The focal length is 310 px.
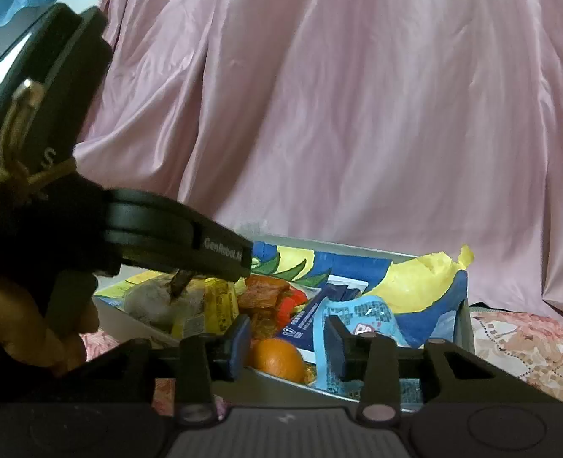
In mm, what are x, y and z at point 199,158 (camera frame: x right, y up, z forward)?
(-117, 101, 432)

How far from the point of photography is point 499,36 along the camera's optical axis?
11.93 inches

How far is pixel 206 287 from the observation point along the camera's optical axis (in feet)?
0.75

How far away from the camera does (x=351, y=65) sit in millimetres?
410

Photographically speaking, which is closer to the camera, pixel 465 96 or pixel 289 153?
pixel 465 96

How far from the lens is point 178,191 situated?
45.7 cm

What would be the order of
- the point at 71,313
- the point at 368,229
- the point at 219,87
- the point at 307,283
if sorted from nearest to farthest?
the point at 71,313, the point at 307,283, the point at 219,87, the point at 368,229

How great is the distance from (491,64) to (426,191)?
0.22 m

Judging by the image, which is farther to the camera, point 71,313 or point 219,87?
point 219,87

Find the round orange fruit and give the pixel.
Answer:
[278, 359]

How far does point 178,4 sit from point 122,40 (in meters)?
0.12

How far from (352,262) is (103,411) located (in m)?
0.33

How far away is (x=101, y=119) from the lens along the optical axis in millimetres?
477

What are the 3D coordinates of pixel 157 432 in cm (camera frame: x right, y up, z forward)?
(-2.3, -3.7, 4.5)

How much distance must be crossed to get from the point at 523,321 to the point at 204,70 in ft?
1.59

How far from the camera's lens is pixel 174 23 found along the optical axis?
45.0 centimetres

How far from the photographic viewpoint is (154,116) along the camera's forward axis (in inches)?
16.06

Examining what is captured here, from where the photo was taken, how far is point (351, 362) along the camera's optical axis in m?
0.09
